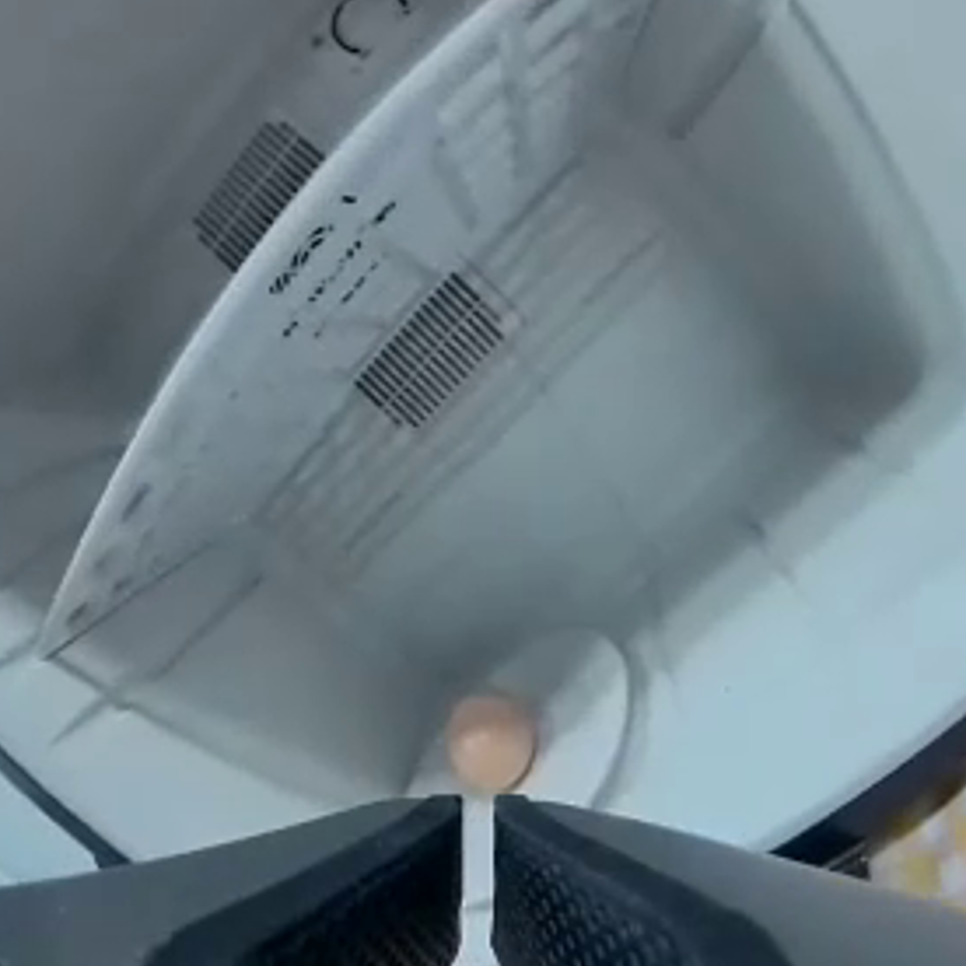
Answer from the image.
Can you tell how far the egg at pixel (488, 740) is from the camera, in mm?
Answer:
Roughly 228 mm.
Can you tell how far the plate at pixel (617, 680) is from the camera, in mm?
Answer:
Roughly 221 mm.
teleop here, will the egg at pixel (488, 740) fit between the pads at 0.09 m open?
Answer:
yes
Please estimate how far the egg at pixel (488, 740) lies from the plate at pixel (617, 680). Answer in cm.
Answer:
They're about 6.3 cm apart.
